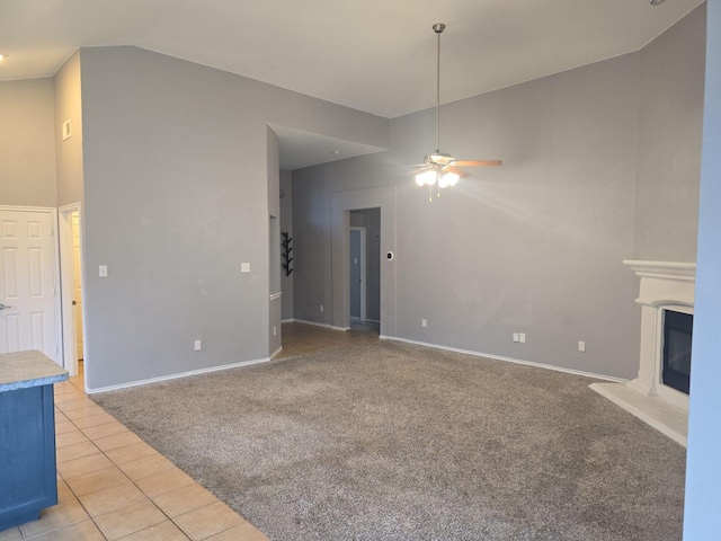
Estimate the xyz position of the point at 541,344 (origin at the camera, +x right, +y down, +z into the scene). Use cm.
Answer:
(223, 91, 562)

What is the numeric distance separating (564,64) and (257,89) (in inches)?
142

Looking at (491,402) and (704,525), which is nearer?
(704,525)

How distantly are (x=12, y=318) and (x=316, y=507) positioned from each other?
439 centimetres

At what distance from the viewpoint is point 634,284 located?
4863 mm

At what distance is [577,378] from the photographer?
5145 mm

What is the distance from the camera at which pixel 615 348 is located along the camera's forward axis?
503cm

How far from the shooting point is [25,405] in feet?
7.79

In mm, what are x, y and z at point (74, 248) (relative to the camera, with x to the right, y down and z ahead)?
(-3572, -275, 5691)

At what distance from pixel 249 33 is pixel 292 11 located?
641 mm

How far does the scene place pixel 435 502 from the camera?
8.60 ft

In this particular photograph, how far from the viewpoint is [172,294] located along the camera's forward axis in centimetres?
505

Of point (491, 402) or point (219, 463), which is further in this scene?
point (491, 402)

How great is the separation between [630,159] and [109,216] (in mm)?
5467

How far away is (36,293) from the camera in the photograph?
16.9 feet

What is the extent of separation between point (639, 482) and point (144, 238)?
4803 mm

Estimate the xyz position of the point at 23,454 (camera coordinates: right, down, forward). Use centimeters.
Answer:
(-176, 96, 238)

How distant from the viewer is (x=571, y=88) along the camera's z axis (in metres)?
5.26

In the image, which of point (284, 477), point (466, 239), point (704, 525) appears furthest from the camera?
point (466, 239)

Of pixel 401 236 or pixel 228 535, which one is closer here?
pixel 228 535

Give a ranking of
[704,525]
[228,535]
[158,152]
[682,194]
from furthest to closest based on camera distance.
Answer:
[158,152], [682,194], [228,535], [704,525]

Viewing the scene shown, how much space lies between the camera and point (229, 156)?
5430 mm

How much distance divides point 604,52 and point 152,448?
5654mm
